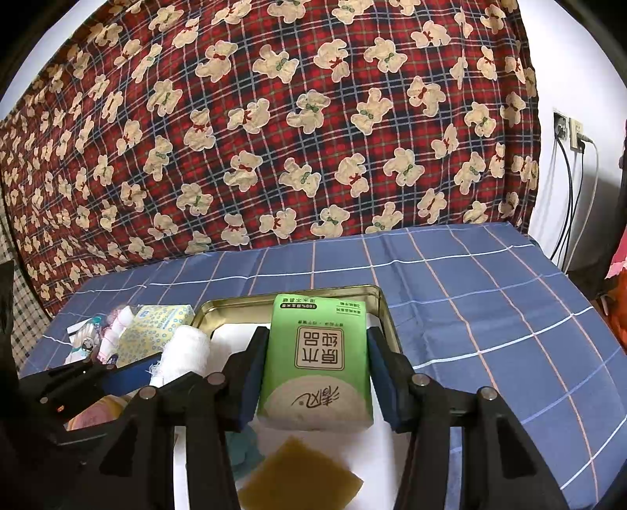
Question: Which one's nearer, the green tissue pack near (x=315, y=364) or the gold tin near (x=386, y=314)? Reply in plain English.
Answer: Checking the green tissue pack near (x=315, y=364) against the gold tin near (x=386, y=314), the one with less depth is the green tissue pack.

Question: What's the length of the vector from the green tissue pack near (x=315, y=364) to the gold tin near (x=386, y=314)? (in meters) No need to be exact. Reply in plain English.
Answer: From the green tissue pack near (x=315, y=364) to the gold tin near (x=386, y=314) it is 0.12 m.

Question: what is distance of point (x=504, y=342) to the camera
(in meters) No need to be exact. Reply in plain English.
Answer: Point (x=504, y=342) is at a depth of 0.20 m.

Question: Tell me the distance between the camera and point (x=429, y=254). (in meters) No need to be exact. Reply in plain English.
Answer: Seen from the camera, point (x=429, y=254) lies at a depth of 0.36 m.

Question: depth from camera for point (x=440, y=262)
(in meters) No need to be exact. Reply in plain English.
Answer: The image puts point (x=440, y=262) at a depth of 0.34 m.

